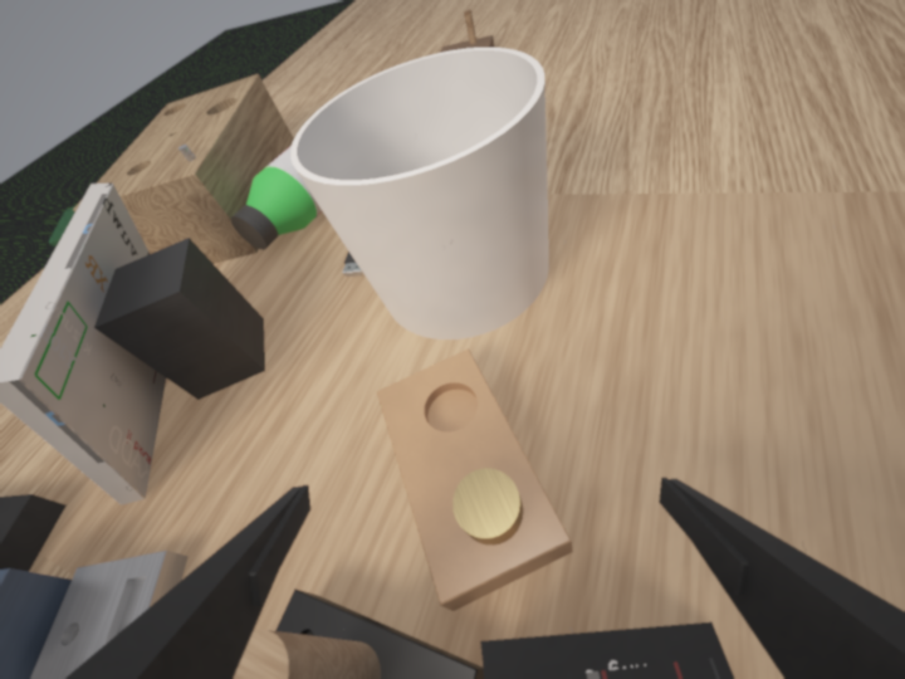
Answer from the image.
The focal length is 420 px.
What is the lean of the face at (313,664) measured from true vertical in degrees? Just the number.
0
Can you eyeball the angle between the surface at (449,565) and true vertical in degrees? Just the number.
90
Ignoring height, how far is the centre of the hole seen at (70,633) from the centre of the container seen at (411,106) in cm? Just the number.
24.0
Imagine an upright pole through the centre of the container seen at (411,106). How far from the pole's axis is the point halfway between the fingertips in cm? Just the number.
15.0
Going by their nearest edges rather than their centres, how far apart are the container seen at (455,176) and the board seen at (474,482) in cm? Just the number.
1.9
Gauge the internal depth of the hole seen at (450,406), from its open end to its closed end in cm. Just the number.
0.6
